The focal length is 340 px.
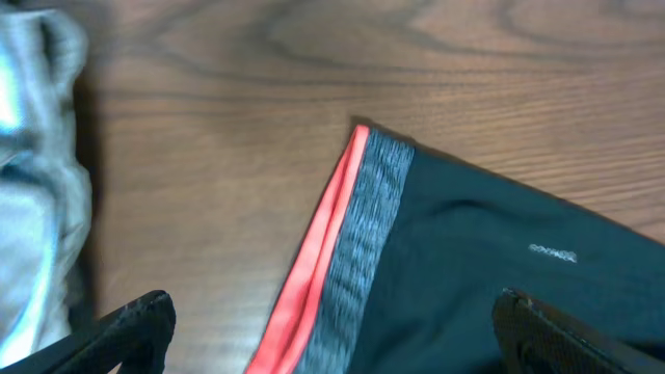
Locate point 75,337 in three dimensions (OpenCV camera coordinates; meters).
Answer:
(-0.051, 0.029, 0.065)

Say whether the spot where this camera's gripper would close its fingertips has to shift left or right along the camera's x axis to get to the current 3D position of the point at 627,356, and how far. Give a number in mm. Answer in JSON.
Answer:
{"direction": "right", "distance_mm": 54}

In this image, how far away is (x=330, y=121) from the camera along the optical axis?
0.266m

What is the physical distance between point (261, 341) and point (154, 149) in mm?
166

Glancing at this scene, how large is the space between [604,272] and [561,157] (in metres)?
0.103

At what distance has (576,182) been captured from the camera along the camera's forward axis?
0.285m

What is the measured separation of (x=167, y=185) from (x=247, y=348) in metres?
0.136

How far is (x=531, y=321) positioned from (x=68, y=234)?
0.825 feet

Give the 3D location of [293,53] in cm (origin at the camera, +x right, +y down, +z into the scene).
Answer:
(-3.3, -10.6, 26.6)

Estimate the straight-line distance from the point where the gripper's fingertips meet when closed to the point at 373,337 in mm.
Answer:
176

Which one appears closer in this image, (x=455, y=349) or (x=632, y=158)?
(x=455, y=349)

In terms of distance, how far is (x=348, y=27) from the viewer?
271 millimetres

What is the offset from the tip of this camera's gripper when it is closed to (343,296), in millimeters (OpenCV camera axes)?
(7, 47, 153)

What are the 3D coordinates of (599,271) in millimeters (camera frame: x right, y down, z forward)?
(221, 71, 280)

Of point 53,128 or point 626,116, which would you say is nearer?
point 53,128

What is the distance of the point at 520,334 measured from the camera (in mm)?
82

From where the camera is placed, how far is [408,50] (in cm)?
27.5

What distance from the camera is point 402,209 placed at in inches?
10.10

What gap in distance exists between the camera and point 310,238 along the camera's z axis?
0.830 feet

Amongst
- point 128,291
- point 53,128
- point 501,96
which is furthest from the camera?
point 501,96

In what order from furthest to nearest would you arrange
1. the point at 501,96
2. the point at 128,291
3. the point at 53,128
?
the point at 501,96
the point at 128,291
the point at 53,128

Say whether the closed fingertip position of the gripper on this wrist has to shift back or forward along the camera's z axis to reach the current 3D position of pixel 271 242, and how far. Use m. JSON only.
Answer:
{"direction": "forward", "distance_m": 0.162}

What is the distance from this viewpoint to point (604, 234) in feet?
0.925

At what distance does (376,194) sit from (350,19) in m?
0.144

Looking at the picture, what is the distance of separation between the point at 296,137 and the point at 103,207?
0.152m

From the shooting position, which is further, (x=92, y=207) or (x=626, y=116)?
(x=626, y=116)

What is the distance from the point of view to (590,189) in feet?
0.937
